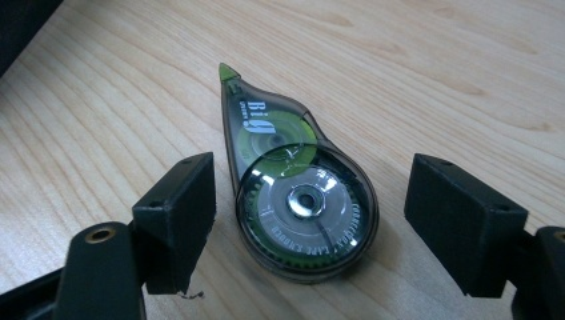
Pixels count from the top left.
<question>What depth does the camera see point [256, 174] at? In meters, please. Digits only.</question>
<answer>0.103</answer>
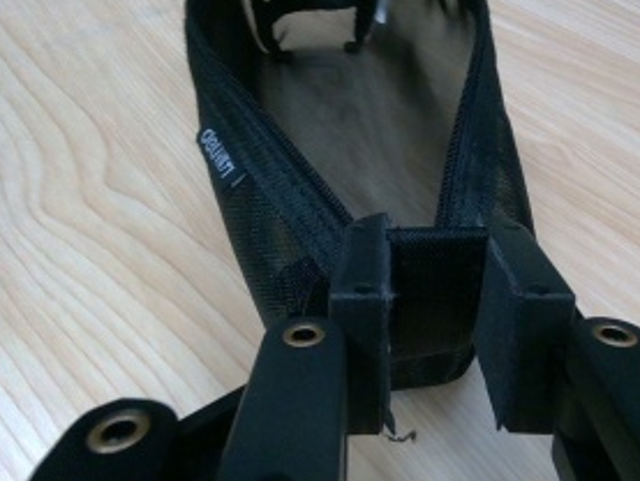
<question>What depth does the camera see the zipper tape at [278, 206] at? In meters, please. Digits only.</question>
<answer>0.129</answer>
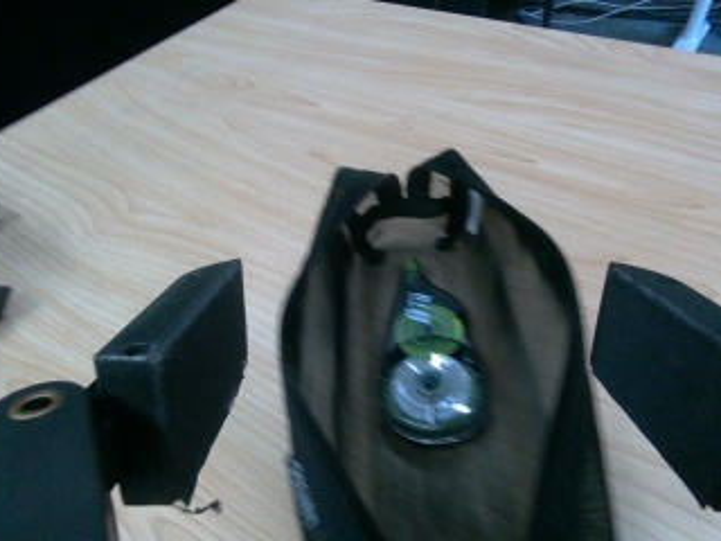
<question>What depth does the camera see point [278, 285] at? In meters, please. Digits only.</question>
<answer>0.273</answer>
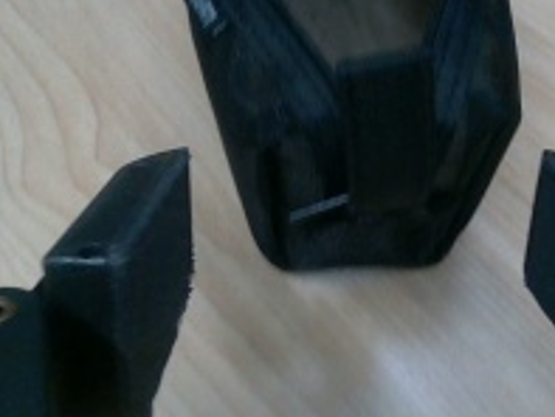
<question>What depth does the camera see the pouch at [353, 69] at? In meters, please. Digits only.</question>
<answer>0.117</answer>
